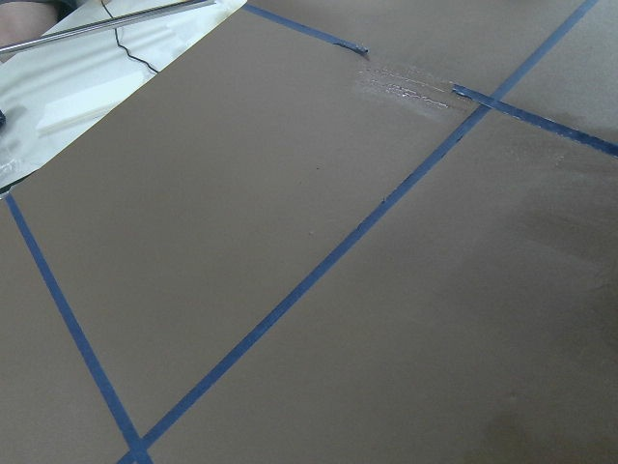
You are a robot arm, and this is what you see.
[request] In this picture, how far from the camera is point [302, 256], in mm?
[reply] The depth is 375 mm.
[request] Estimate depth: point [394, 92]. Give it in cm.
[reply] About 44.4 cm from the camera.
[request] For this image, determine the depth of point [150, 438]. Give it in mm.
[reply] That's 332 mm.
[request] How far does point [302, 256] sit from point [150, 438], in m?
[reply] It comes to 0.179 m.
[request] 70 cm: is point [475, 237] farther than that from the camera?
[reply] Nope.
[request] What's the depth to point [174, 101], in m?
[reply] Point [174, 101] sits about 0.554 m away.
